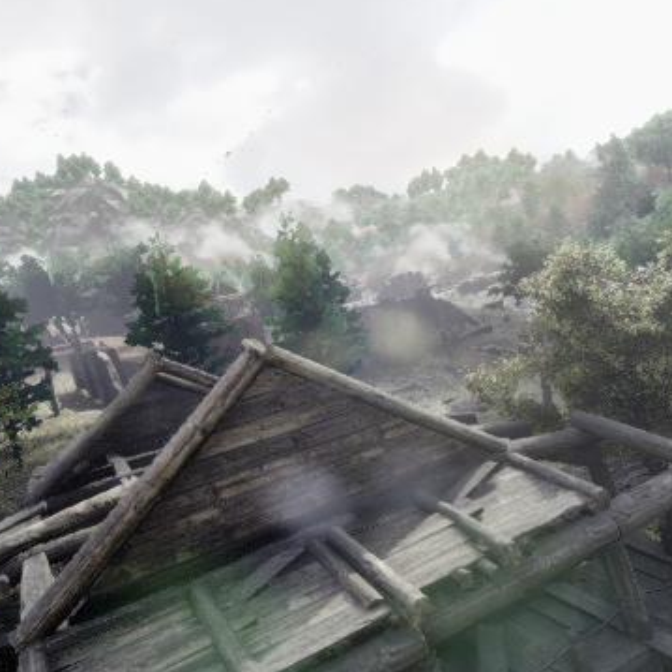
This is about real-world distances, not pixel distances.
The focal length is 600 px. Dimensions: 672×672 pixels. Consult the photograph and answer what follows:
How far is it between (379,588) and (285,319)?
2043 centimetres

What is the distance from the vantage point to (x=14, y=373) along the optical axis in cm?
3351

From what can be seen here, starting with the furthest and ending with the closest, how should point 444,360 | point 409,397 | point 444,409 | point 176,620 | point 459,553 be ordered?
point 444,360
point 409,397
point 444,409
point 459,553
point 176,620

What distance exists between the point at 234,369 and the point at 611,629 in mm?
8021

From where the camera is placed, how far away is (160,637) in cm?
769

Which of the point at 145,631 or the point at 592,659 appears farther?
the point at 592,659

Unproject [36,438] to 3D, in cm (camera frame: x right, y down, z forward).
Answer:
(-2001, 717, 4049)

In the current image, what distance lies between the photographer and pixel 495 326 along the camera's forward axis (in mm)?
65625

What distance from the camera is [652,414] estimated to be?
521 inches

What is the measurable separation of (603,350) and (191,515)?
938 centimetres

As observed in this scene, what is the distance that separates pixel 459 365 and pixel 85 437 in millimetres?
40220

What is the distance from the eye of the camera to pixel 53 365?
3424 cm

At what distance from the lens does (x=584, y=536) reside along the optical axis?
9189 mm

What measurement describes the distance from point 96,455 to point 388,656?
12248 mm

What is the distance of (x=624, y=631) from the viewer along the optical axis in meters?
9.72

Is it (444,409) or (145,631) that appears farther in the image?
(444,409)

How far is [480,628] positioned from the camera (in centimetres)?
1041

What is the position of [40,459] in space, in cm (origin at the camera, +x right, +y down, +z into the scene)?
(-1729, 747, 3526)

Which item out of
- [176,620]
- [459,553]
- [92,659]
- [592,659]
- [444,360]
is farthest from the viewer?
[444,360]

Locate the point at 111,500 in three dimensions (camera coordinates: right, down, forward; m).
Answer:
(-5.26, 3.95, 13.92)

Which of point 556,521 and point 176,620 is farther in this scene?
point 556,521

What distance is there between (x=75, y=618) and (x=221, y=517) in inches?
94.1

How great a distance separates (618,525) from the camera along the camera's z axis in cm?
948
